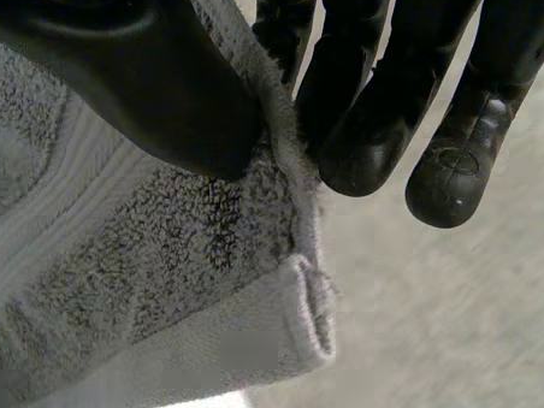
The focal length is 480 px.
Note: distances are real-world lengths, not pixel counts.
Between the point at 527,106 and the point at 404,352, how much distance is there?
37.4cm

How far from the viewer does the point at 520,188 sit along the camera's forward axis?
61.9cm

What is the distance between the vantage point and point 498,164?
0.630 metres

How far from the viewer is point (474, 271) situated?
0.630 metres

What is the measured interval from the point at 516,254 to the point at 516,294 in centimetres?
5.3

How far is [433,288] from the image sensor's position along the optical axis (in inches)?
25.46

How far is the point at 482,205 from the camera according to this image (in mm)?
634

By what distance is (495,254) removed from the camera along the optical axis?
623 mm

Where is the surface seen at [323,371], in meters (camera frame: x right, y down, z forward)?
(0.076, 0.249, 0.690)

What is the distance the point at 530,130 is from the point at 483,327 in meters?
0.272

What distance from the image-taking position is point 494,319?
61.8 centimetres

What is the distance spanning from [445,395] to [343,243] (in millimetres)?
254

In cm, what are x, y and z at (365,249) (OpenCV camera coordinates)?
(13.6, 6.7, 68.3)

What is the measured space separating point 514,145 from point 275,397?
0.502 meters

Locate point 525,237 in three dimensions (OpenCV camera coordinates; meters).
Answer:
(0.337, 0.044, 0.612)

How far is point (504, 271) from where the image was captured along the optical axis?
0.618m

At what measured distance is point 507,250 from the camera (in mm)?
619

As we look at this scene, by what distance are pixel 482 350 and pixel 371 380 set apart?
0.160 meters
